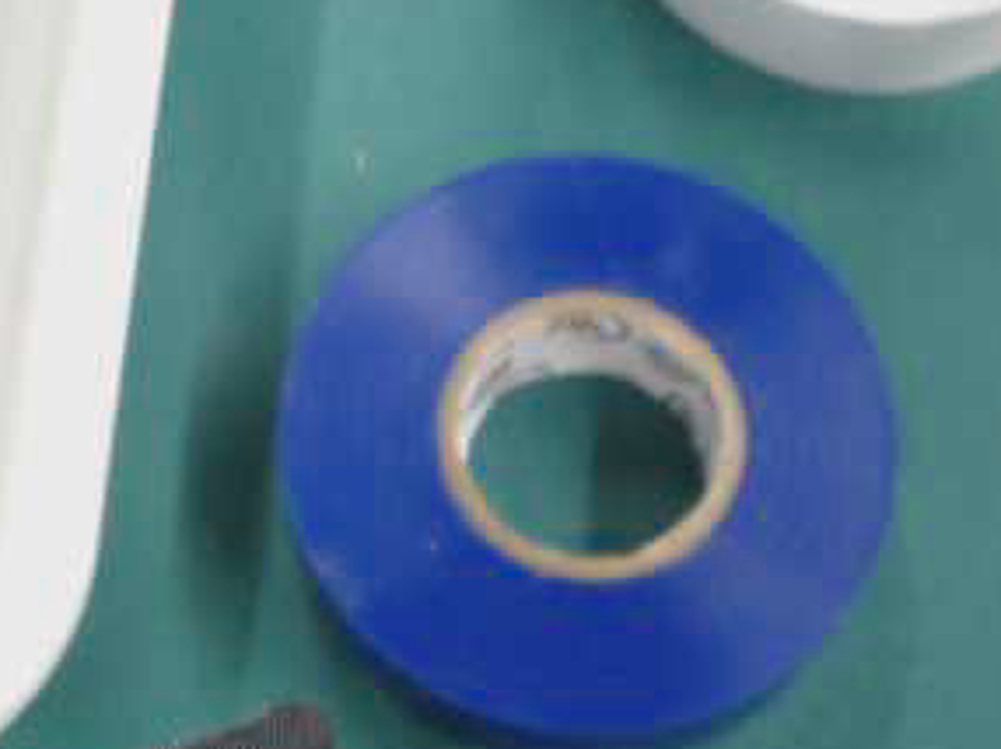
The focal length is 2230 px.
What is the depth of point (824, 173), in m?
0.301
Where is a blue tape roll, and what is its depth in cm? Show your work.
Position in the image: (537, 267)
Edges: (317, 316), (859, 587)
Size in pixels = √((859 − 317)² + (587 − 316)²) = 606 px
True size ≈ 7.3 cm
Depth = focal length × true size ÷ size in pixels = 2230 × 7.3 ÷ 606 = 26.9 cm
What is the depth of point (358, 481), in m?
0.263
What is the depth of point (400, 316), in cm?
26.9
